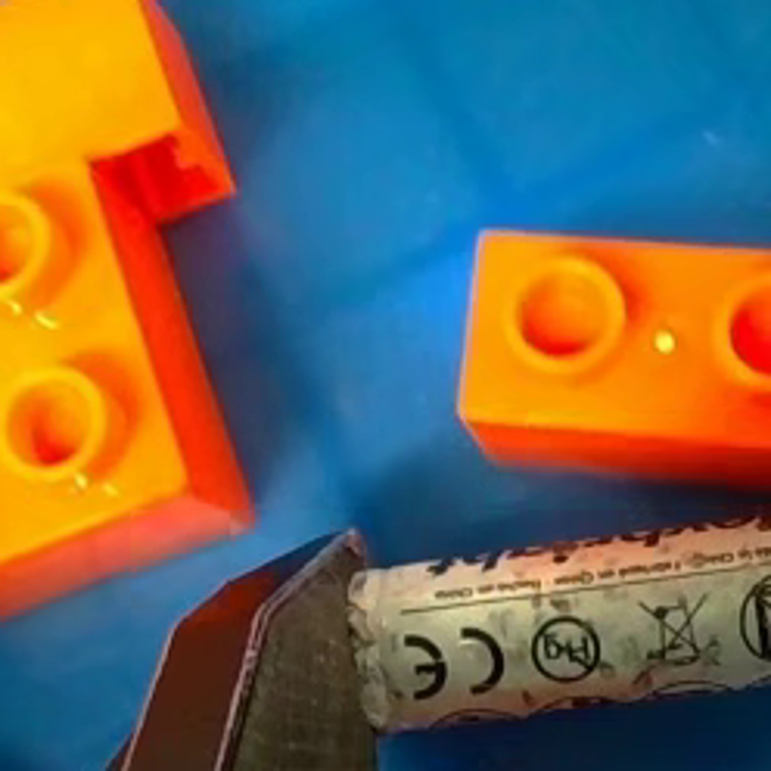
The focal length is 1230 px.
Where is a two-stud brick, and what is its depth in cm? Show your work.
Location: (669, 359)
Edges: (661, 476), (677, 243)
Size in pixels = sqrt((677 - 661)**2 + (476 - 243)**2) = 234 px
Physical size ~ 1.9 cm
Depth = focal length * physical size / size in pixels = 1230 * 1.9 / 234 = 10.0 cm
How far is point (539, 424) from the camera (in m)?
0.096
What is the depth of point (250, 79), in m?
0.123
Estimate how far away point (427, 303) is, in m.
0.117
